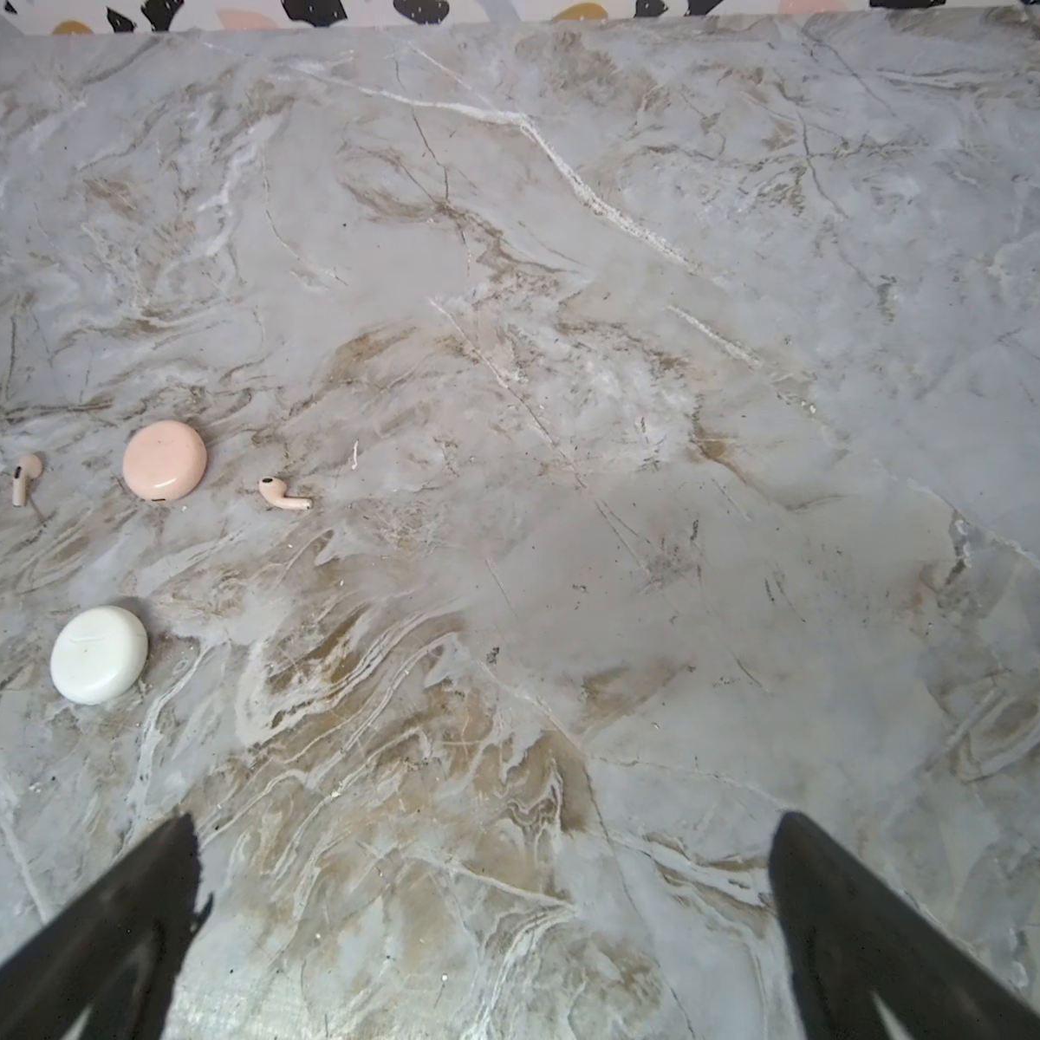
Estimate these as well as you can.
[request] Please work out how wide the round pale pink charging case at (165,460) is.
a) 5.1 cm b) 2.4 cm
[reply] a
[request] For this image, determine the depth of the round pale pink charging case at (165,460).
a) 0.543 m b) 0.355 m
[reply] b
